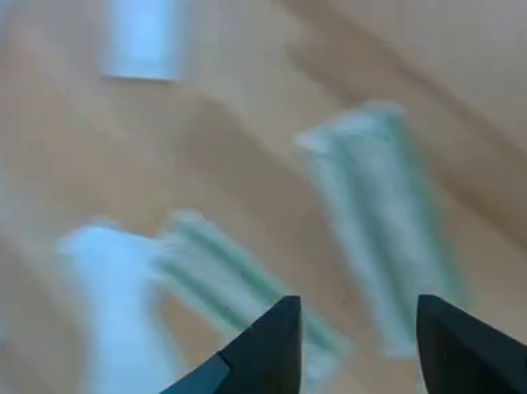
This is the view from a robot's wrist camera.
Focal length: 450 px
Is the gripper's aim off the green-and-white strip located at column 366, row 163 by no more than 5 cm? Yes
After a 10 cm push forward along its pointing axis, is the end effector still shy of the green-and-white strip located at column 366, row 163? No
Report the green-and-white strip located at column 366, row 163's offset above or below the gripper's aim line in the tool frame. 2.6 cm up
